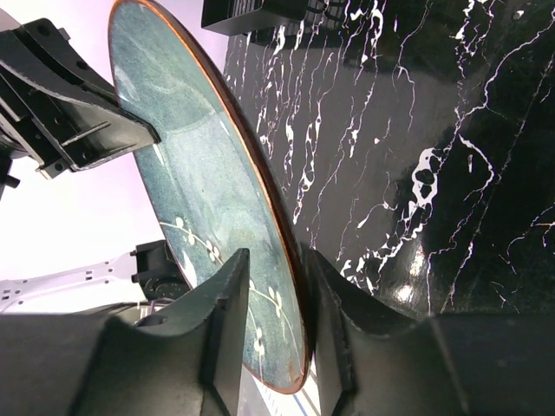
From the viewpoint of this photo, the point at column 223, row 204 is 18.9 cm away.
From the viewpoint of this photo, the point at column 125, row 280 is 48.0 cm away.
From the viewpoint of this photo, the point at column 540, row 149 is 18.5 cm away.
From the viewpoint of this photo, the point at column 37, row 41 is 23.5 cm away.
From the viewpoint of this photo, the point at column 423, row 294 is 24.8 cm away.
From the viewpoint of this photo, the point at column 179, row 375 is 5.4 cm away.
